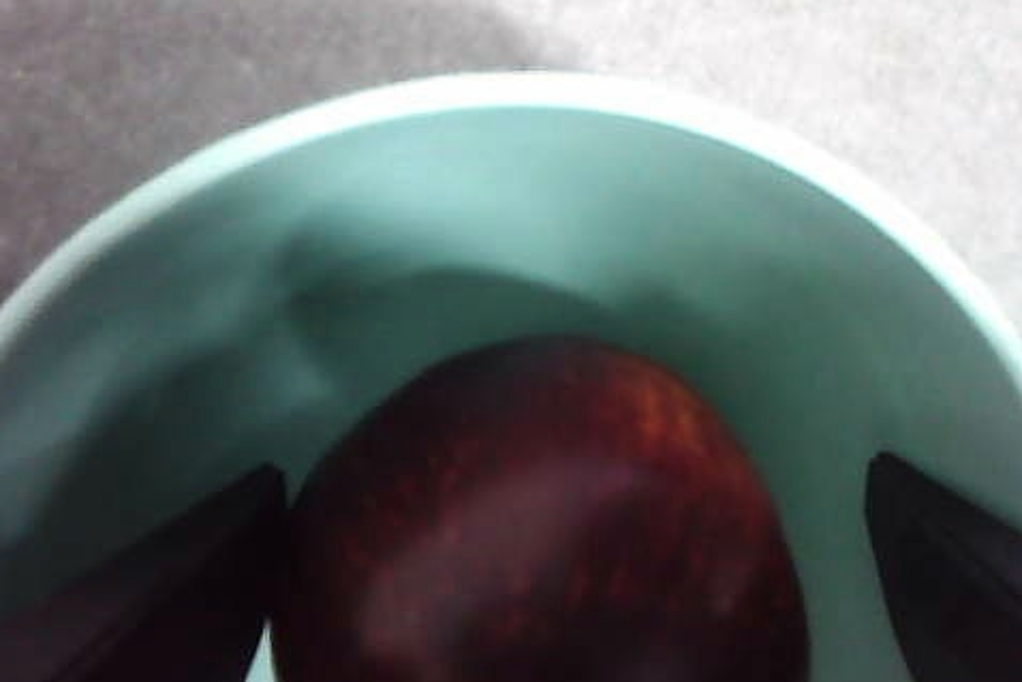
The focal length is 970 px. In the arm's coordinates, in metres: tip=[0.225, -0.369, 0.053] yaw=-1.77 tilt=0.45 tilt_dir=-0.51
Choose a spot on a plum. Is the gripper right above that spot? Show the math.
Plum: at (546, 563)
Spot straight below the gripper: (588, 486)
Error right in the picture ≈ -0.009 m
Error up in the picture ≈ -0.002 m
Picture right, in the arm's axes = (cos(yaw), sin(yaw)) = (cos(-1.77), sin(-1.77)) = (-0.198, -0.980)
Picture up, in the arm's axes = (-sin(yaw), cos(yaw)) = (0.980, -0.198)
Move = error right · picture right + error up · picture up = -0.009 · (-0.198, -0.980) + (-0.002) · (0.980, -0.198) = (0.000, 0.009) m
New position = tip + move = (0.225, -0.369) + (0.000, 0.009) = (0.225, -0.360) m
Distance to move = √(0.000² + 0.009²) = 0.009 m
Lined up (within 0.02 m)? 0.009 < 0.02, so yes
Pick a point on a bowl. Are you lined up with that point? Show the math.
Bowl: at (522, 180)
Spot straight below the gripper: (588, 486)
Error right in the picture ≈ -0.009 m
Error up in the picture ≈ 0.039 m
Picture right, in the arm's axes = (cos(yaw), sin(yaw)) = (cos(-1.77), sin(-1.77)) = (-0.198, -0.980)
Picture up, in the arm's axes = (-sin(yaw), cos(yaw)) = (0.980, -0.198)
Move = error right · picture right + error up · picture up = -0.009 · (-0.198, -0.980) + 0.039 · (0.980, -0.198) = (0.040, 0.001) m
New position = tip + move = (0.225, -0.369) + (0.040, 0.001) = (0.265, -0.368) m
Distance to move = √(0.040² + 0.001²) = 0.040 m
Lined up (within 0.02 m)? 0.040 ≥ 0.02, so no
